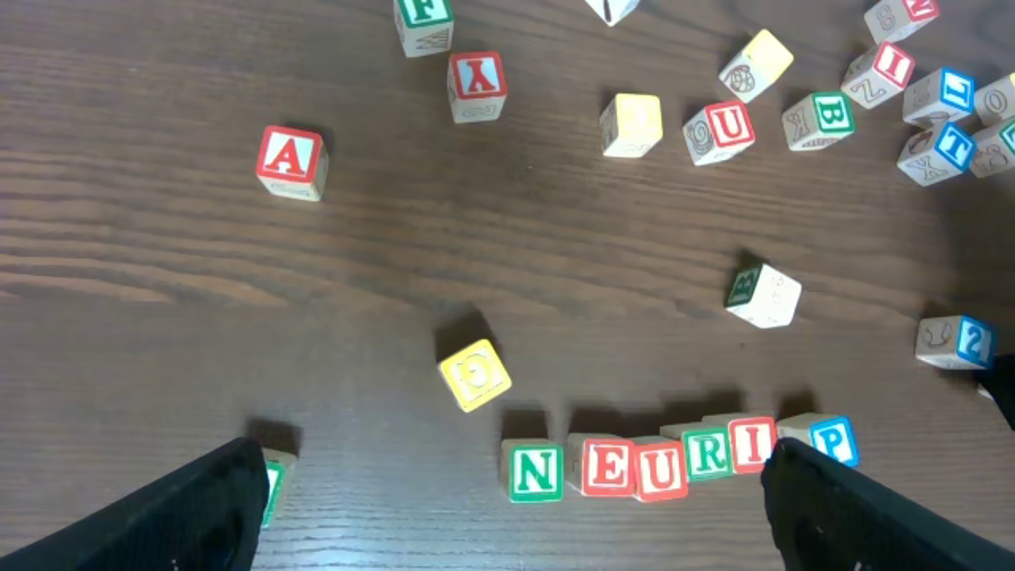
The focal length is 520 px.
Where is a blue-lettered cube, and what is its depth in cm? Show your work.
Pixel: (957, 340)
Edges: (955, 316), (955, 368)
Size in the image = 368 - 316 = 52 px
True size ≈ 3.7 cm
Distance = focal length * true size / size in the image = 520 * 3.7 / 52 = 37.0 cm
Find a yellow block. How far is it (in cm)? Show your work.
Pixel: (766, 53)
Edges: (752, 40), (782, 70)
Size in the image = sqrt((782 - 752)^2 + (70 - 40)^2) = 42 px
True size ≈ 2.9 cm
Distance = focal length * true size / size in the image = 520 * 2.9 / 42 = 35.9 cm
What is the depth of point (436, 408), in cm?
30.0
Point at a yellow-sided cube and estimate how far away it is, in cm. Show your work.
Pixel: (473, 371)
Edges: (462, 351), (489, 400)
Size in the image = sqrt((489 - 462)^2 + (400 - 351)^2) = 56 px
True size ≈ 3.0 cm
Distance = focal length * true size / size in the image = 520 * 3.0 / 56 = 27.9 cm
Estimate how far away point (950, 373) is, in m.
0.373
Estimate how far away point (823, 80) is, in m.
0.392
